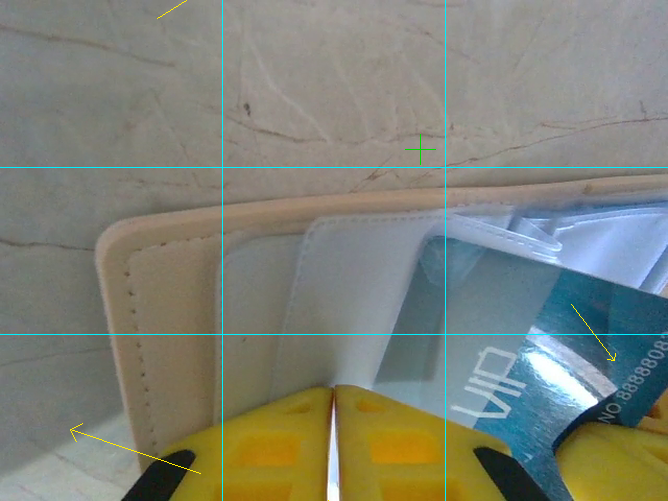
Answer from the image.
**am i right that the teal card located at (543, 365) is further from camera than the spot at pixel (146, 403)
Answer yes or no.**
yes

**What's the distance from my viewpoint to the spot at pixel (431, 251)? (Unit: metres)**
around 0.084 m

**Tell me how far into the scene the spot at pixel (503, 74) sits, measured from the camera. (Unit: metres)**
around 0.071 m

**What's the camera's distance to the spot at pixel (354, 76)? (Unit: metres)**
around 0.059 m

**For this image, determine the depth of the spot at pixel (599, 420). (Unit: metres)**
around 0.087 m

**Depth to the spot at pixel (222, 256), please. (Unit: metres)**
around 0.062 m

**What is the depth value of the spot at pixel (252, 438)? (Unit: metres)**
around 0.069 m

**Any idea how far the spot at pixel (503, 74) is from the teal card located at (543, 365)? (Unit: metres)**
around 0.060 m

